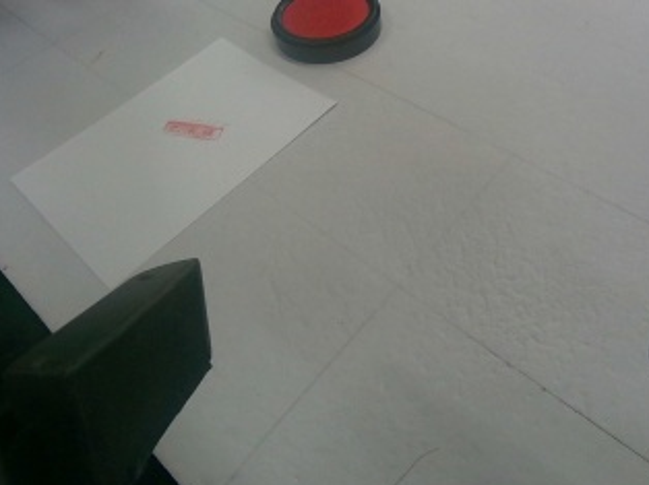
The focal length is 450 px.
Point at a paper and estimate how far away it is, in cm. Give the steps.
Position in the image: (135, 178)
Opposite edges: (62, 234), (264, 66)
Size in pixels = √((264 - 62)² + (234 - 66)²) = 263 px
True size ≈ 14.4 cm
Distance from the camera = focal length × true size / size in pixels = 450 × 14.4 / 263 = 24.6 cm
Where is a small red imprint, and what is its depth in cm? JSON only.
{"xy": [193, 128], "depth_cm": 25.0}
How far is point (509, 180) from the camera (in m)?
0.216
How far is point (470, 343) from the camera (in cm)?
17.6
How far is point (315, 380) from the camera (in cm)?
17.3
